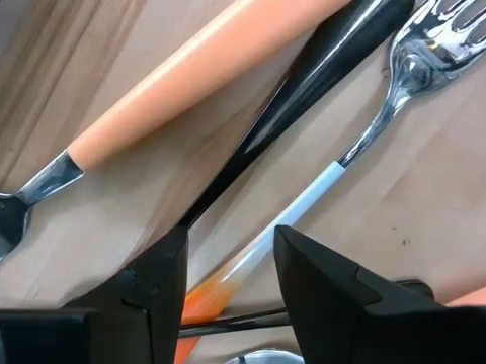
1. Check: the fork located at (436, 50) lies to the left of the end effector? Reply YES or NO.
NO
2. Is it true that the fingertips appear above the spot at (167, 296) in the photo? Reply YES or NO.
YES
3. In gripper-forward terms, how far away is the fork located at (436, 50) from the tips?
around 0.9 centimeters
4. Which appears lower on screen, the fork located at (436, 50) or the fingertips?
the fingertips
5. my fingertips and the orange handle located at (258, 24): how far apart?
around 6.6 centimeters
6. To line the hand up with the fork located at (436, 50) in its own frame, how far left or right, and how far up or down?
6.0 centimeters to the right, 6.0 centimeters up
